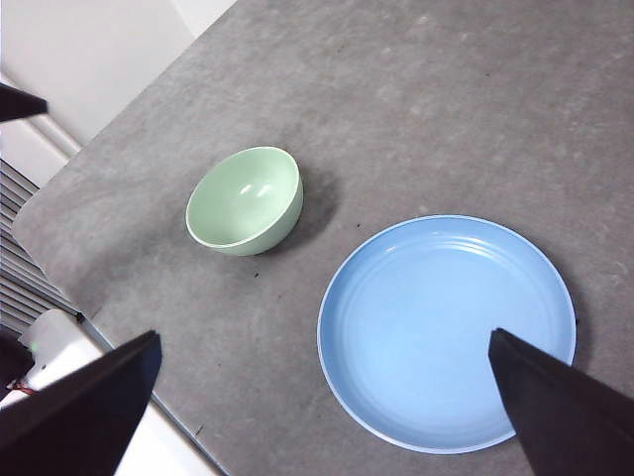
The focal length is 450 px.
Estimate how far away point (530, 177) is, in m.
0.427
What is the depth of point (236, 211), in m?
0.544
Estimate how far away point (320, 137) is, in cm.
56.5
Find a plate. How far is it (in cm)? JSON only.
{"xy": [445, 331], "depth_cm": 37.0}
